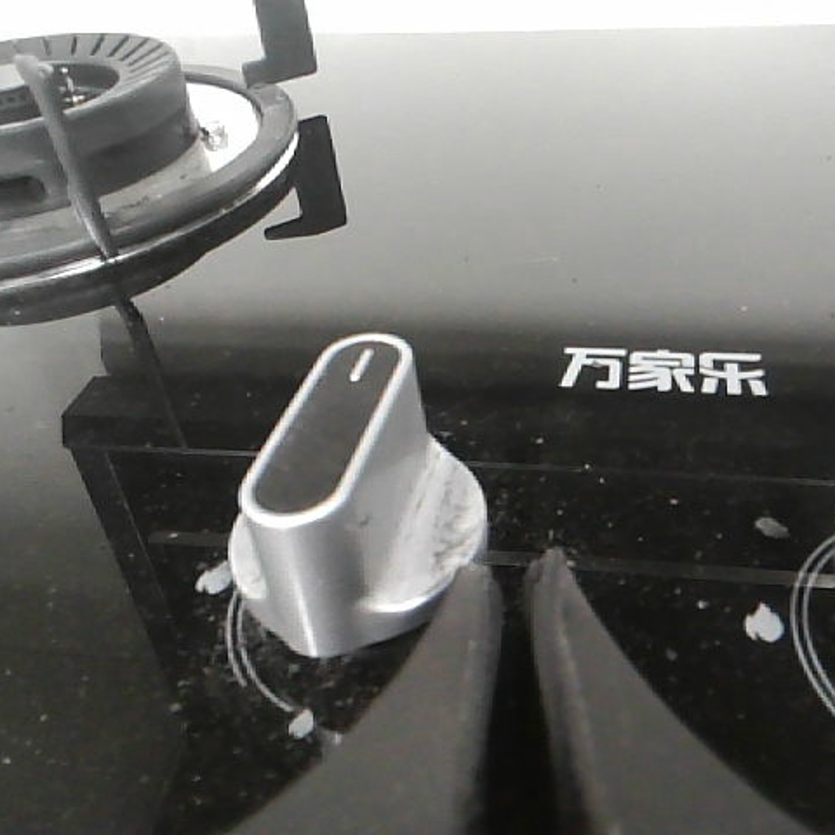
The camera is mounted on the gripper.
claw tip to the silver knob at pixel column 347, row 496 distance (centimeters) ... 3
